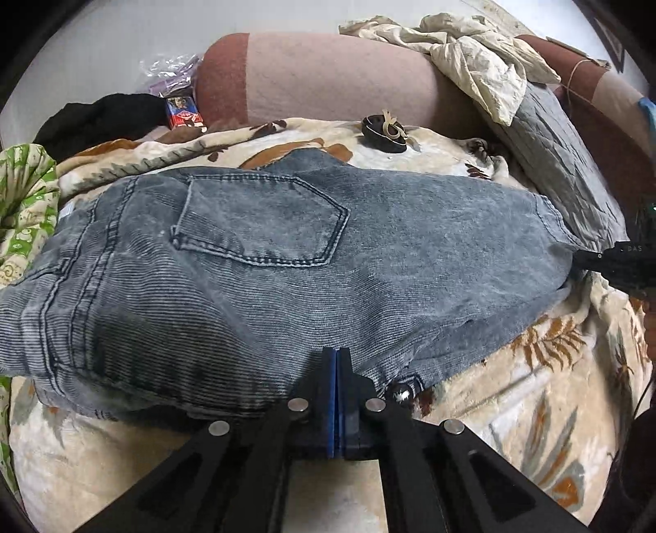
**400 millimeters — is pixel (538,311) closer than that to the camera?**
Yes

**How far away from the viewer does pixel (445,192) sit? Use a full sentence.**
Pixel (445,192) appears at a camera distance of 214 millimeters.

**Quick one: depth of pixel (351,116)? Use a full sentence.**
The camera's distance to pixel (351,116) comes out to 391 millimeters.

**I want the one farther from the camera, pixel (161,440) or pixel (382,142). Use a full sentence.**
Checking pixel (161,440) against pixel (382,142), the farther from the camera turns out to be pixel (382,142).

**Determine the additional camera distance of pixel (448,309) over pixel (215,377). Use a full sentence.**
From the camera, pixel (448,309) is more distant than pixel (215,377) by 56 millimeters.

